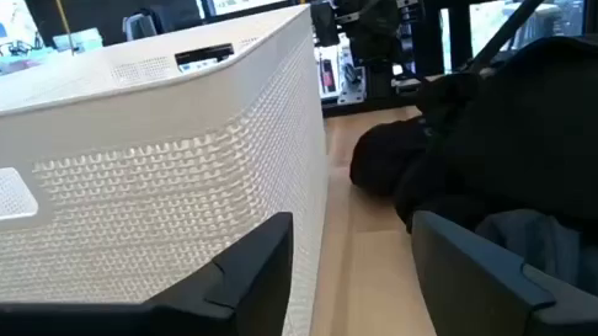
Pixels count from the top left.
depth to pixel (15, 12) - 346.6 cm.
pixel (261, 65) distance from viewpoint - 20.9 cm.
range to pixel (379, 316) - 31.3 cm.
